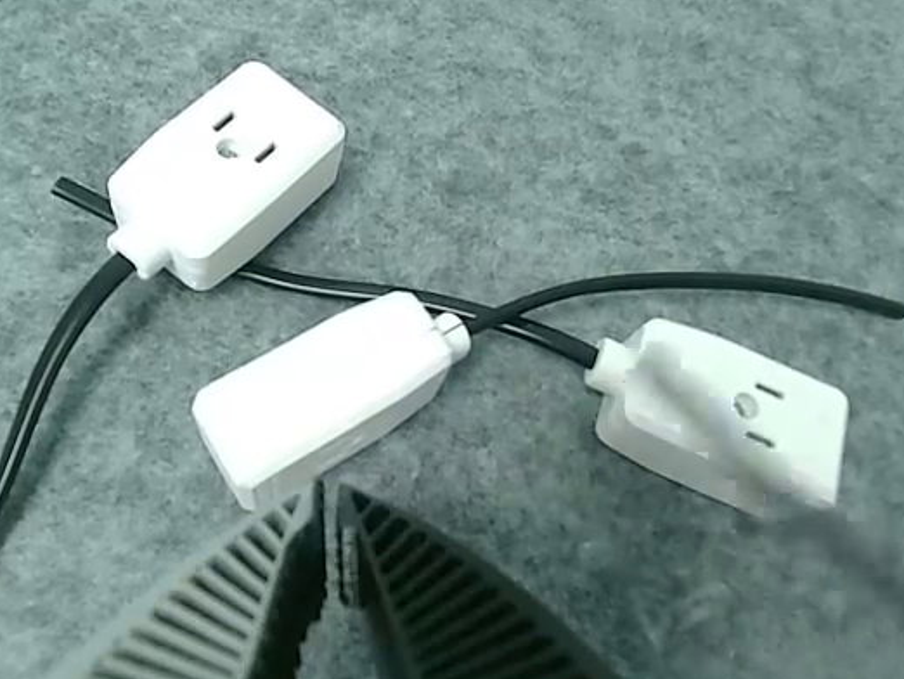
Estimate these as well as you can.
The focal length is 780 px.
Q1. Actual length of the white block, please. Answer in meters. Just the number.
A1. 0.042

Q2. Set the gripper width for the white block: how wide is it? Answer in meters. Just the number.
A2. 0.023

